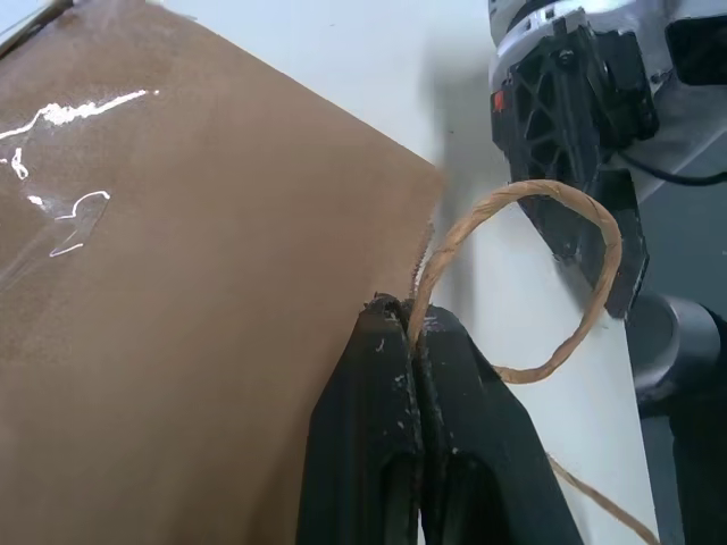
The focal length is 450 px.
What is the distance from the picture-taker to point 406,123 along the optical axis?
252mm

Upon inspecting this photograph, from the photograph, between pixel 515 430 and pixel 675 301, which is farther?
pixel 675 301

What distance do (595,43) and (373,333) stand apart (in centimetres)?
14.0

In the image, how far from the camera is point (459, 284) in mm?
178

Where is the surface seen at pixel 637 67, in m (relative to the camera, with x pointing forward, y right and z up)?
(0.150, 0.093, 0.071)

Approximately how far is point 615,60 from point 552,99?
0.080 ft

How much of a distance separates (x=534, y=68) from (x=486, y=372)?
0.131 m

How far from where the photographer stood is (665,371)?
326mm

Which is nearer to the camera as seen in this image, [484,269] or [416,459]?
[416,459]

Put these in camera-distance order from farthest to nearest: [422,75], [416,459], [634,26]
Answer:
[422,75] > [634,26] > [416,459]

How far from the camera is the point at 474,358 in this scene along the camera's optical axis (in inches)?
2.80

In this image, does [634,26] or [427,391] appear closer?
[427,391]

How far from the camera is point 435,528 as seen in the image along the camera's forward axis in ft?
0.206

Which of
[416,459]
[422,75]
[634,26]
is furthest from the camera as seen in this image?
[422,75]

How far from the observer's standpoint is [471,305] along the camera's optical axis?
17.7 centimetres

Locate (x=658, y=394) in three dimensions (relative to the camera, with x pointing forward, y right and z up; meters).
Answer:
(0.320, 0.214, -0.087)

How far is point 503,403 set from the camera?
65mm

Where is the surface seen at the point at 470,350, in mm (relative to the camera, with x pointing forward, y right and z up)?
(73, 18, -12)

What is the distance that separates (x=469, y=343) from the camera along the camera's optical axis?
0.075 m

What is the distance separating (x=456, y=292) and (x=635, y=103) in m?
0.090

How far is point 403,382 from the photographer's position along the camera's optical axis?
66 millimetres
